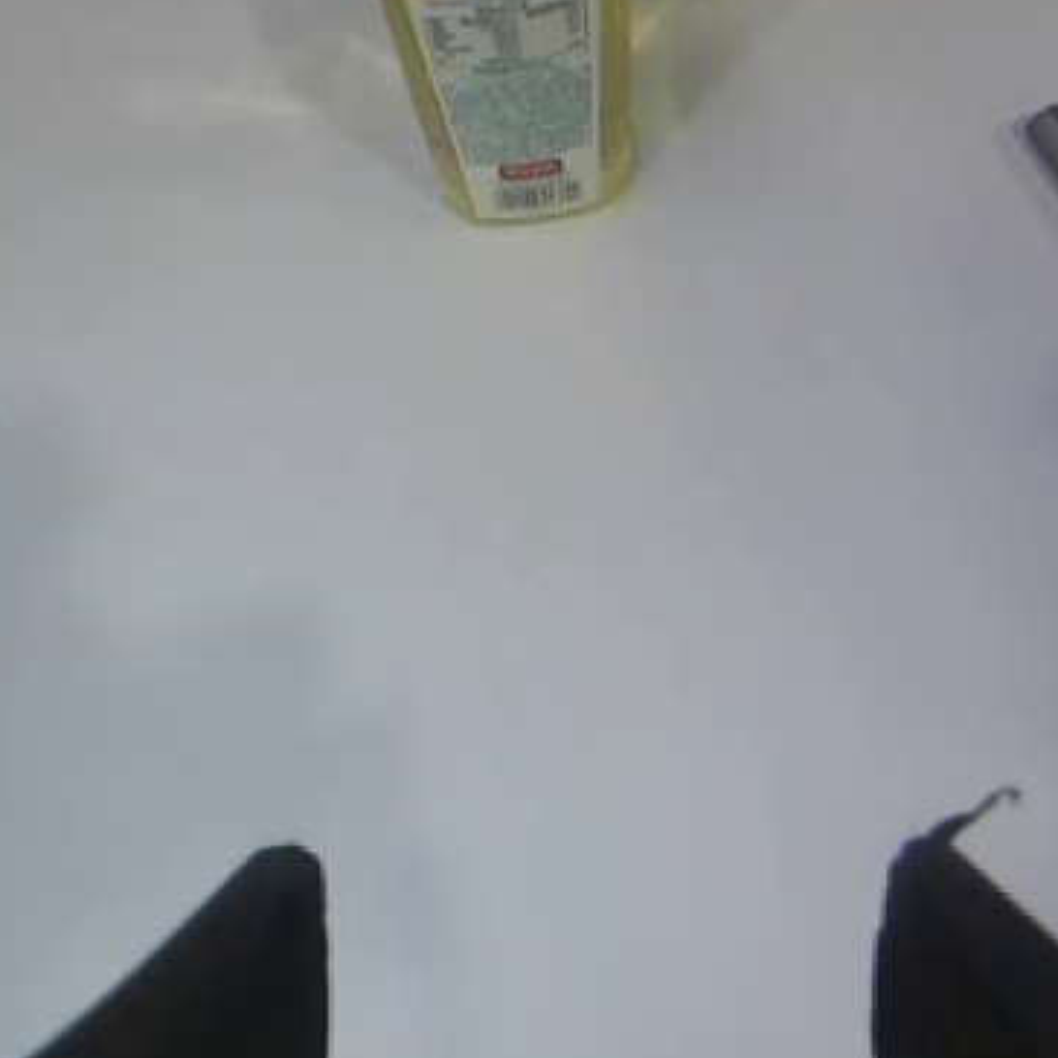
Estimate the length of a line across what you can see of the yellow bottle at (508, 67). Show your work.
Physical size ≈ 5.6 cm
Edge pixels: (406, 70), (627, 64)
Size in pixels = √((627 − 406)² + (70 − 64)²) = 221 px
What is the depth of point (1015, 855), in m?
0.39
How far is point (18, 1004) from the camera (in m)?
0.39
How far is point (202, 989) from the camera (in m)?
0.09
